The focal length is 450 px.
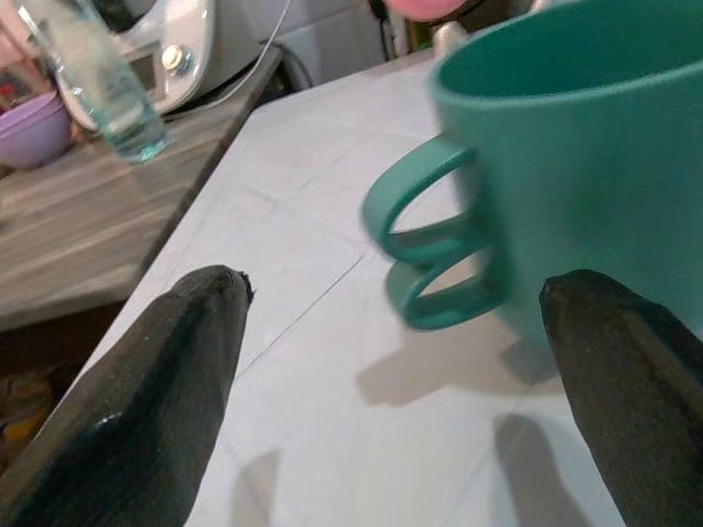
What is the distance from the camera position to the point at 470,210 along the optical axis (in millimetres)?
123

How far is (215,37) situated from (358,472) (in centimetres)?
64.3

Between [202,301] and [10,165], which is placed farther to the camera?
[10,165]

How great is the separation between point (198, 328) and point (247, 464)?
0.107 m

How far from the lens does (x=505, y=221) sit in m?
0.113

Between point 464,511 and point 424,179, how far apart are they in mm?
92

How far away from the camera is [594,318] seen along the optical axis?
0.077 meters

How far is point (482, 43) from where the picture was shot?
142mm

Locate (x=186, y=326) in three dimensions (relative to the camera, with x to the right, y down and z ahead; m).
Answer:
(-0.026, 0.011, 0.070)

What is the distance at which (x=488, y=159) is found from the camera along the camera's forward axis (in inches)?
4.10

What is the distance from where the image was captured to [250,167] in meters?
0.406

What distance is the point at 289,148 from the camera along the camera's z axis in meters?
0.411

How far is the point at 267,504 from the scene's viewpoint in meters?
0.145

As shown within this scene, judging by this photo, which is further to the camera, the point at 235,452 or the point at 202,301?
the point at 235,452

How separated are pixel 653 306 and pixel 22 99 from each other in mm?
1000

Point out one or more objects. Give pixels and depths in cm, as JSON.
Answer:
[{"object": "double-loop handle", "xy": [423, 247], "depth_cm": 11.9}]

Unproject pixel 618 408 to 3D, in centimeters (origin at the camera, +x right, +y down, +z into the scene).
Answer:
(4.3, 2.5, 7.1)

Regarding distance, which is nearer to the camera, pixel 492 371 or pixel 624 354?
pixel 624 354
